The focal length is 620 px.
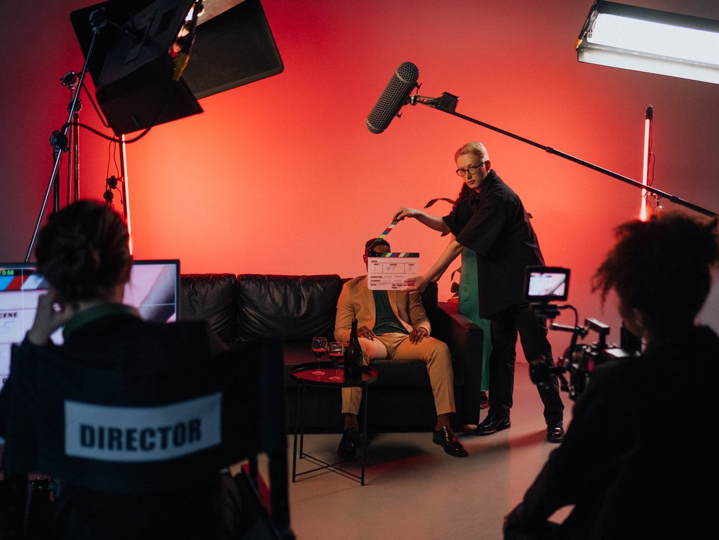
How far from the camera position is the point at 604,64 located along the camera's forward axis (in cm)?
302

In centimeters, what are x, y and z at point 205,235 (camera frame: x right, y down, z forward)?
(-113, -25, 457)

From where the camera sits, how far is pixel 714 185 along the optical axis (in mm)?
4924

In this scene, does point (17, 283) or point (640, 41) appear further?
point (640, 41)

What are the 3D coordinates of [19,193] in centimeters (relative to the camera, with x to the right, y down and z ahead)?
(-227, -51, 418)

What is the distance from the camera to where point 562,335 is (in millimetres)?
5008

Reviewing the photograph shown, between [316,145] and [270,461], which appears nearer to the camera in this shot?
[270,461]

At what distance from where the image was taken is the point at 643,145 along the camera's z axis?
16.0ft

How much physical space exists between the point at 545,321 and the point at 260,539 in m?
2.57

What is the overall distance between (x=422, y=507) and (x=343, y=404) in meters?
0.78

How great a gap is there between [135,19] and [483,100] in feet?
10.3

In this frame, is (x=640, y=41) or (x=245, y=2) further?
(x=640, y=41)

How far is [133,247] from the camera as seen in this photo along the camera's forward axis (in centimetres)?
444

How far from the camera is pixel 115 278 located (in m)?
1.27

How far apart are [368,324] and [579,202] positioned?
7.42 feet

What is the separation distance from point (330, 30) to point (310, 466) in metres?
3.09

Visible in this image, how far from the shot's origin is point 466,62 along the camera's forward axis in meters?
4.68

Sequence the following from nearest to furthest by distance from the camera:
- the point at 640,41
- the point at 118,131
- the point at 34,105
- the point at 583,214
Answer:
1. the point at 118,131
2. the point at 640,41
3. the point at 34,105
4. the point at 583,214

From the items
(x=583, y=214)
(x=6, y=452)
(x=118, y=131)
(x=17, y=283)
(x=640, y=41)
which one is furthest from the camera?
(x=583, y=214)

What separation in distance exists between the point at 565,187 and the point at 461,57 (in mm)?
1293

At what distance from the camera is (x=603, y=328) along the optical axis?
4.51ft

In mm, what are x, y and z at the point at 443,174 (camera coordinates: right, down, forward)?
(651, -732, 4742)

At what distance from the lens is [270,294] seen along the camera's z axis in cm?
387
